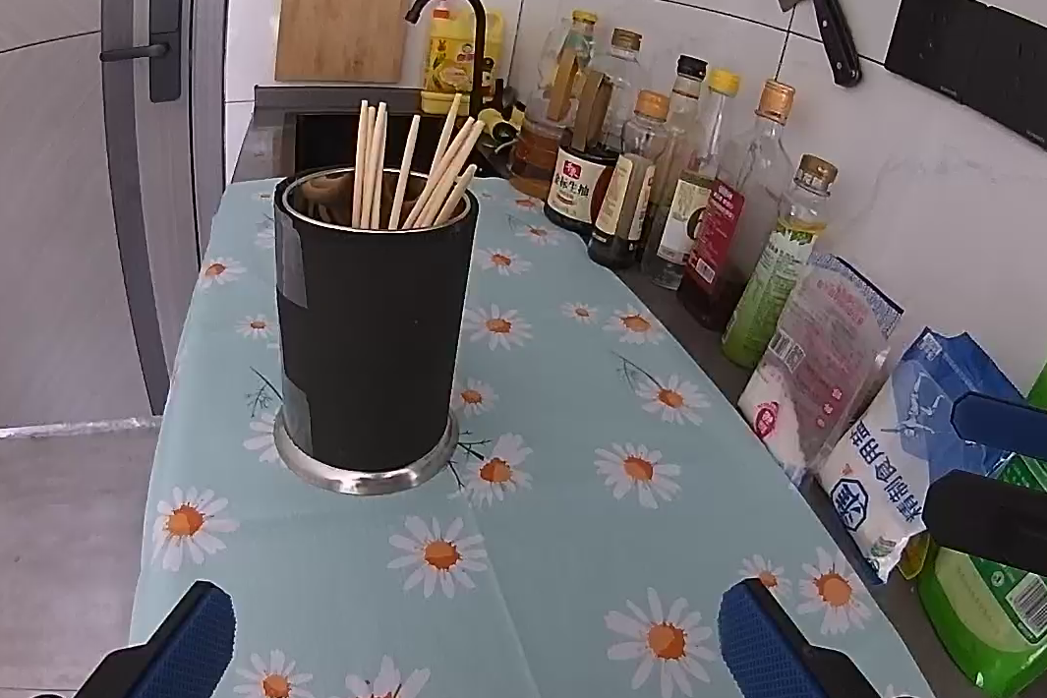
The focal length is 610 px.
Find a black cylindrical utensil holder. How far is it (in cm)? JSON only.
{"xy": [371, 303], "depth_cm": 28.4}
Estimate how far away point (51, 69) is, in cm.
86.7
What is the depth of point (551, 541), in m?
0.349
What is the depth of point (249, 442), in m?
0.373
